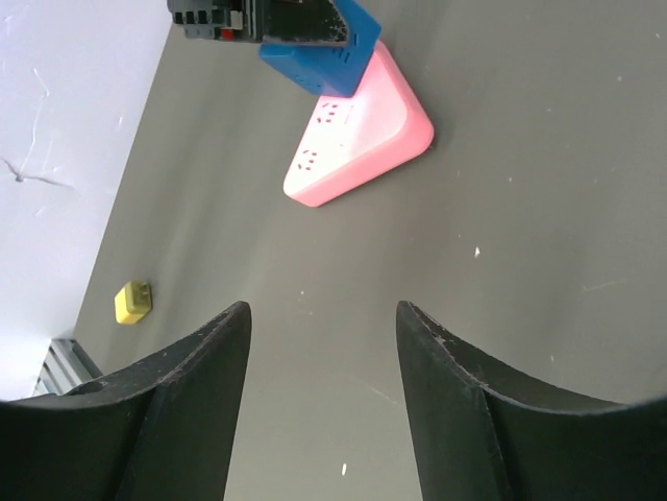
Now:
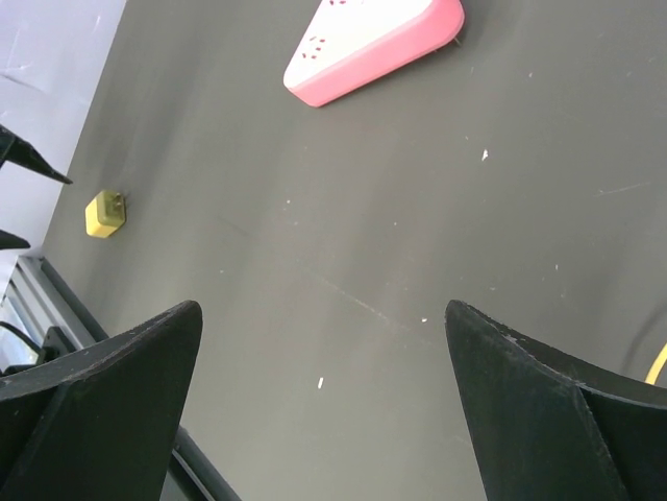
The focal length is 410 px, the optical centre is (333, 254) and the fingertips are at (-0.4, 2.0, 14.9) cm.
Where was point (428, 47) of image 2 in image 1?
[408, 156]
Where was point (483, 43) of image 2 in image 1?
[455, 146]
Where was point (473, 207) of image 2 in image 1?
[473, 300]
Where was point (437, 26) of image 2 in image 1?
[413, 141]
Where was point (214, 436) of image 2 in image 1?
out of view
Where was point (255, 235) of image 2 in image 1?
[274, 326]
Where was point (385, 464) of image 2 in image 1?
out of view
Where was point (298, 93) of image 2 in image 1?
[298, 198]
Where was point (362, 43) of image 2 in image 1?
[349, 158]
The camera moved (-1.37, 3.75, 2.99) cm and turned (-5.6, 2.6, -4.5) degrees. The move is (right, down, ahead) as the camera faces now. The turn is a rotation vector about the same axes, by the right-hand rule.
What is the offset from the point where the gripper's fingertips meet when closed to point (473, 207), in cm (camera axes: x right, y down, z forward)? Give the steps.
Same point in image 1: (473, 300)
Lens distortion: small
With the camera's turn undone = (473, 300) rotated by (5.6, -2.6, 4.5) degrees = (449, 269)
Parallax in y = 269 − 207 = 62 px
Pixels from centre = 269 − 254 = 15 px
Depth = (focal length × move down − pixels from centre × move ahead) / parallax = (410 × 3.75 − 15 × 2.99) / 62 = (1537.5 − 44.85) / 62 = 1492.65 / 62 = 24.1 cm
Right of the camera = (x − centre x) × depth / focal length = (473 − 333) × 24.1 / 410 = 8.2 cm
Down from the camera = (y − centre y) × depth / focal length = (207 − 254) × 24.1 / 410 = -2.8 cm
From the fingertips = (right, down, depth) − fingertips = (8.2, -2.8, 24.1) − (-0.4, 2.0, 14.9) = (8.6, -4.8, 9.2) cm
Between the fingers? no
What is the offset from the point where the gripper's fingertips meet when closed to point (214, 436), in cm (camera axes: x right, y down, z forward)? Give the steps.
Same point in image 1: out of view, so can't triangulate
Depth ≈ 34.2 cm
Right of the camera ≈ -10.1 cm
Down from the camera ≈ 15.4 cm
From the fingertips = (right, down, depth) − fingertips = (-10.1, 15.4, 34.2) − (-0.4, 2.0, 14.9) = (-9.7, 13.4, 19.3) cm
Between the fingers? no
